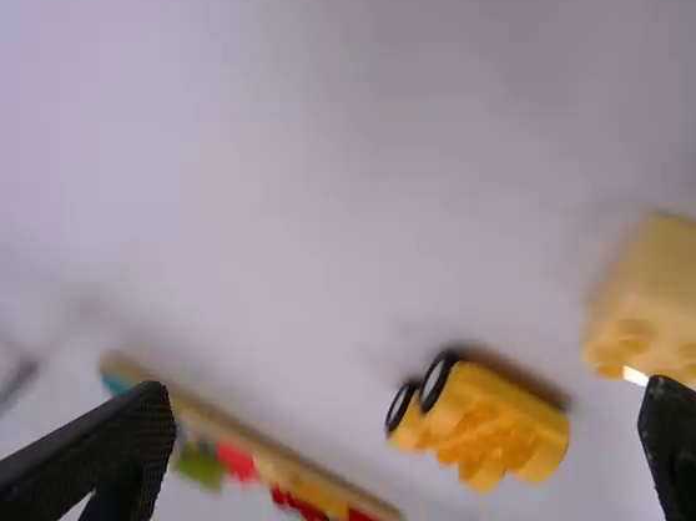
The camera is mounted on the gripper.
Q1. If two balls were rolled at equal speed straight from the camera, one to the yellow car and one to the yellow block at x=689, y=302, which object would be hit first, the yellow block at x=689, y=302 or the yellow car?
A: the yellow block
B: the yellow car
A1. A

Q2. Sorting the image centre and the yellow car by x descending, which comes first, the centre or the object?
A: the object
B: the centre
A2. A

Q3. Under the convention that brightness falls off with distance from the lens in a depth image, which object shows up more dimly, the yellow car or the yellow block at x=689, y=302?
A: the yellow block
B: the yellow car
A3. B

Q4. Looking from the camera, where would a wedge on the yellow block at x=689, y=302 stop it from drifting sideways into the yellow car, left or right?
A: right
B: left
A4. B

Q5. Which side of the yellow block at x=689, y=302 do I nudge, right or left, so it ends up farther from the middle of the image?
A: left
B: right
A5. A

